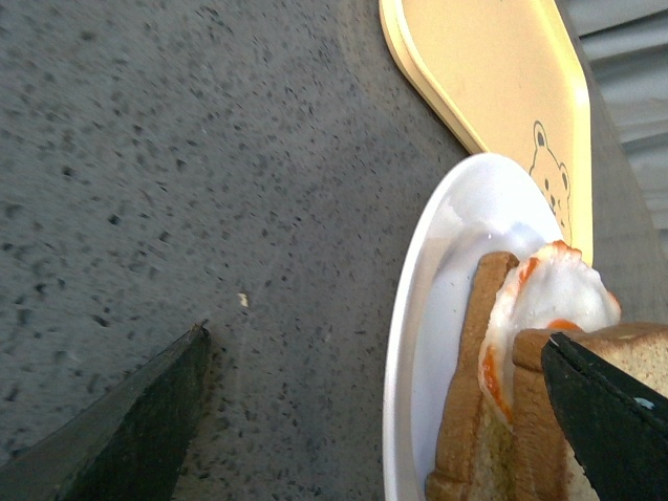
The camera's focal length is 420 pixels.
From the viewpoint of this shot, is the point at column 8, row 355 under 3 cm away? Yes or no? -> no
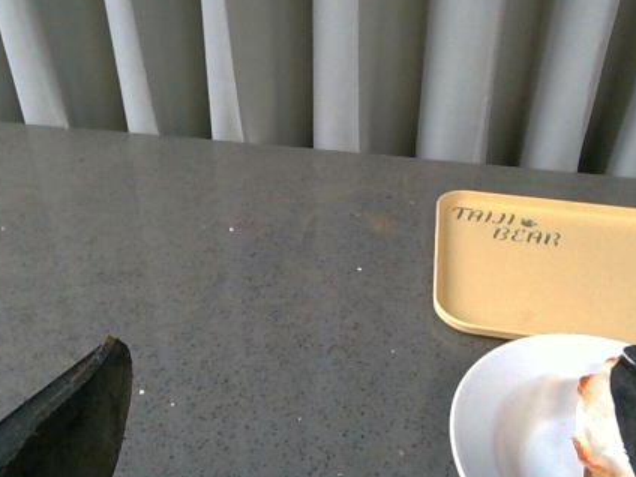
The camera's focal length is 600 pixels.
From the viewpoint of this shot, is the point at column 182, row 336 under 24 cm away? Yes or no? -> no
